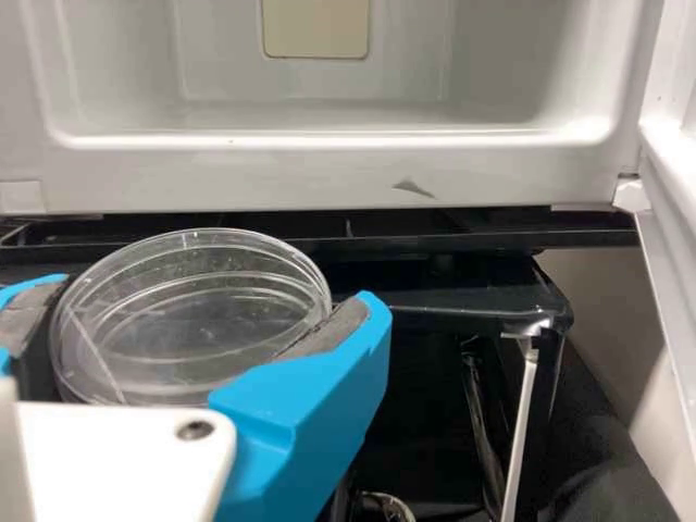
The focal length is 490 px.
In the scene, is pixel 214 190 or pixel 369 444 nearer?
pixel 214 190

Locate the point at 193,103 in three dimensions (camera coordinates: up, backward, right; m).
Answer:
(0.149, -0.469, -0.147)

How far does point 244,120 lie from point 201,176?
0.610 ft

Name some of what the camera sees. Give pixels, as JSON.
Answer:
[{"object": "clear petri dish", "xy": [185, 315]}]

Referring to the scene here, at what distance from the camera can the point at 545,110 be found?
30.6 centimetres

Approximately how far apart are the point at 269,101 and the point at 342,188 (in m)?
0.279

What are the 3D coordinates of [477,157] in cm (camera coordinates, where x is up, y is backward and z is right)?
(5.2, -24.6, 6.6)

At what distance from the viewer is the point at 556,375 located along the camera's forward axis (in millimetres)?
240

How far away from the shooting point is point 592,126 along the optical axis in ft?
0.844

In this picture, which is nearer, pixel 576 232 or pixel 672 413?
pixel 576 232

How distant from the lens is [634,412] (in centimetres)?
32.5

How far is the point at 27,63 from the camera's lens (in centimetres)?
20.8

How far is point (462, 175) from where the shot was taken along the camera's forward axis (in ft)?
0.816

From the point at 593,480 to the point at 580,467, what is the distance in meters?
0.010

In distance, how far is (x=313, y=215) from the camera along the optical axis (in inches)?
10.06

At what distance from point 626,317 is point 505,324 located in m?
0.154

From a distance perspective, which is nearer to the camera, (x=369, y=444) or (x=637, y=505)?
(x=637, y=505)

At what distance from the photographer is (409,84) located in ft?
1.620
